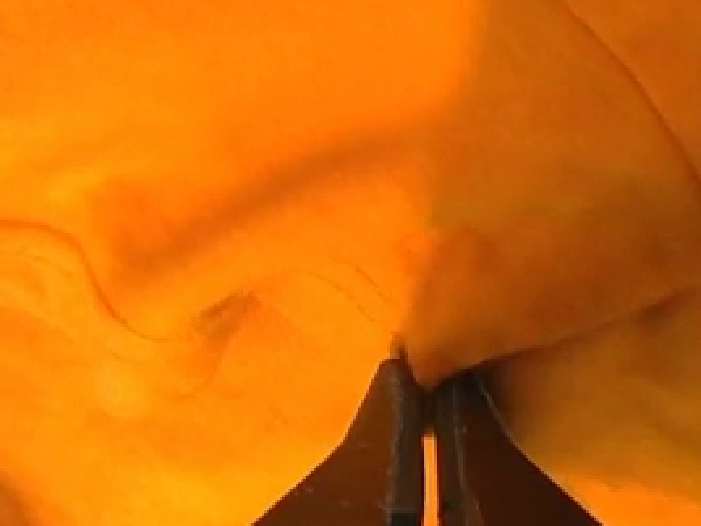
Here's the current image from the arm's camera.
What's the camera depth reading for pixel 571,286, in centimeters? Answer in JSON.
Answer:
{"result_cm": 12.7}
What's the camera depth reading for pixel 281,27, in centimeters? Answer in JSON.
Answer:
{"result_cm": 12.6}
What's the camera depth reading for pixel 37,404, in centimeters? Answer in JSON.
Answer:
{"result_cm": 22.5}
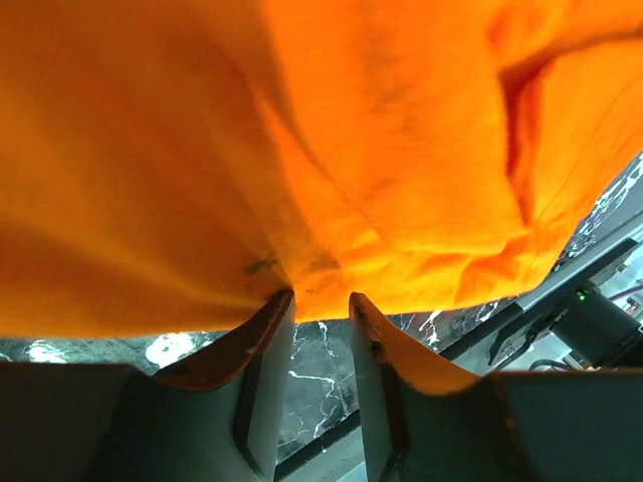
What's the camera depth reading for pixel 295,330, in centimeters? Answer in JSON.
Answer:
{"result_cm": 17.2}
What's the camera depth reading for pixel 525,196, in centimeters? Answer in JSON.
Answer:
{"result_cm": 18.5}
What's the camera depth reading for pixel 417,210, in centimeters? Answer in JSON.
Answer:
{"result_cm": 15.3}
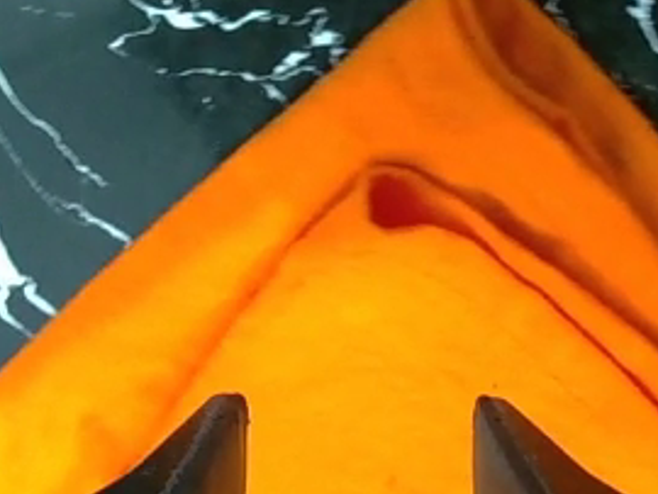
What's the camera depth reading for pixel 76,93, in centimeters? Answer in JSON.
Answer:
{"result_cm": 21.3}
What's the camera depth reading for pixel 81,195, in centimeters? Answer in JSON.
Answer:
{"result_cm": 22.9}
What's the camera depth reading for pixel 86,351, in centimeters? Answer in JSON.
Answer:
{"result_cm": 24.9}
